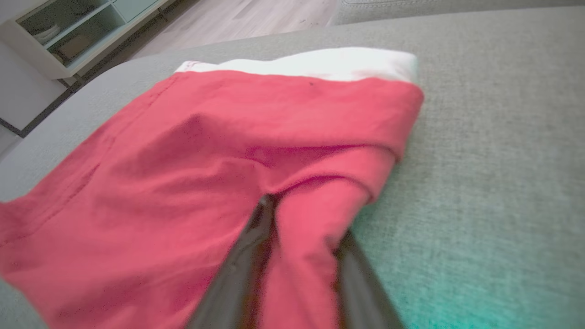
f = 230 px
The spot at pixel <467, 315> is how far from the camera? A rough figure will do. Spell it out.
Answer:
Seven centimetres
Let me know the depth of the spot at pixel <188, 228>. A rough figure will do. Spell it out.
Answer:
Ten centimetres
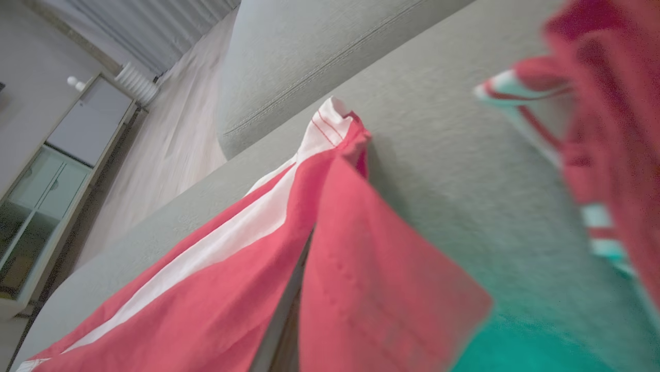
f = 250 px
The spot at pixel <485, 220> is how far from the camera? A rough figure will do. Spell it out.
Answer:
Ten centimetres
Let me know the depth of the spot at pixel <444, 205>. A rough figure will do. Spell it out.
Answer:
Eleven centimetres
